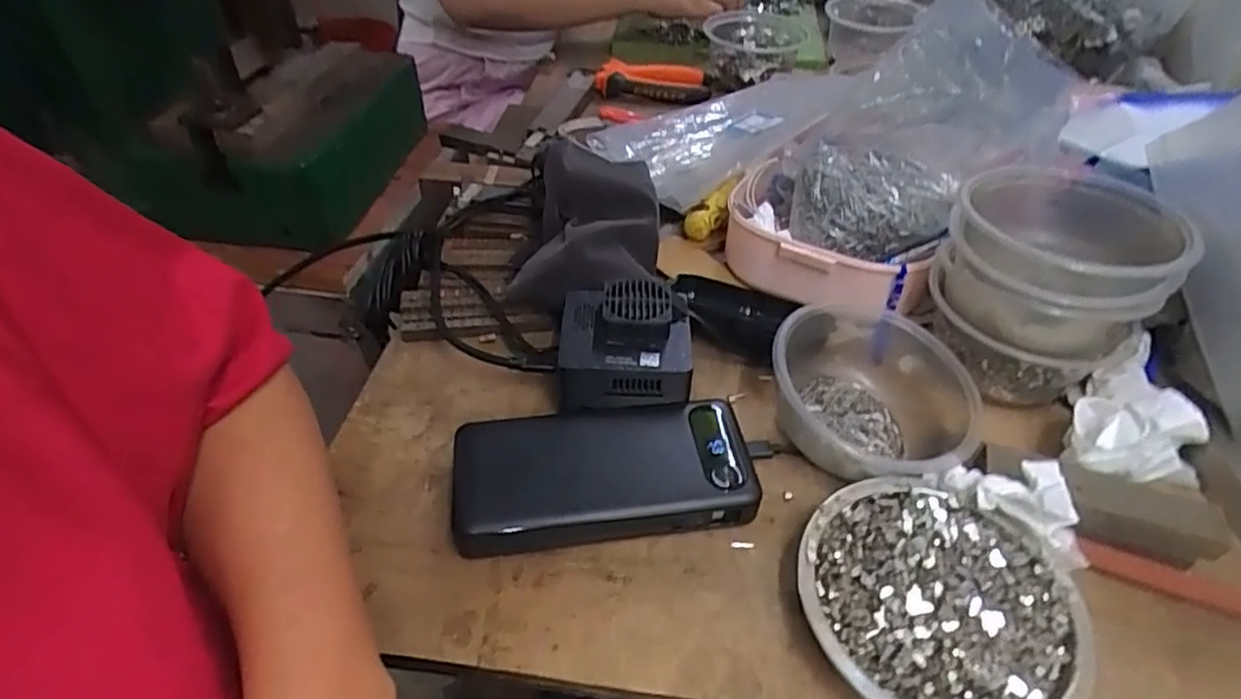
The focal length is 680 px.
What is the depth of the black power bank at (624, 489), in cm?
36.6
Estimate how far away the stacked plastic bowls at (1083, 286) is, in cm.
39.6
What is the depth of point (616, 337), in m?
0.385
